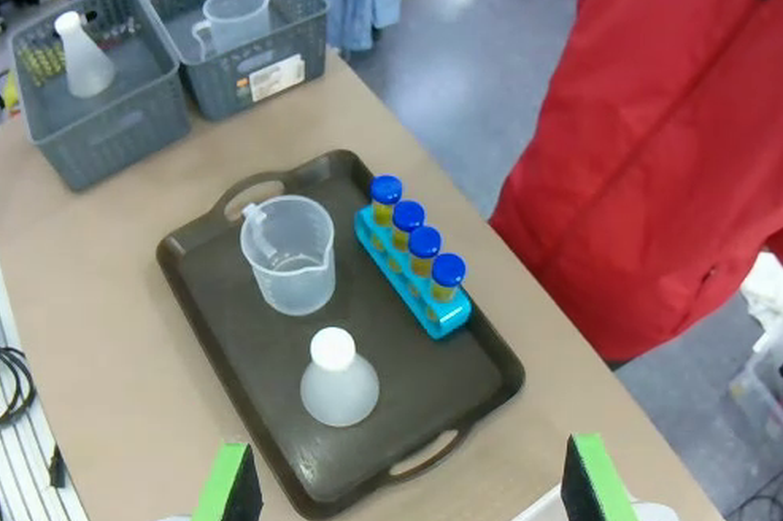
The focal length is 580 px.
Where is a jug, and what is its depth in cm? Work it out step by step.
Pixel: (288, 254)
Edges: (286, 194), (290, 315)
Apparent size = √((290 − 286)² + (315 − 194)²) = 121 px
Actual size ≈ 13.7 cm
Depth = focal length × actual size ÷ apparent size = 580 × 13.7 ÷ 121 = 65.7 cm
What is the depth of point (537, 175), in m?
0.697
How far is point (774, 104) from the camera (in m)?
0.409
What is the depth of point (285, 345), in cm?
64.0
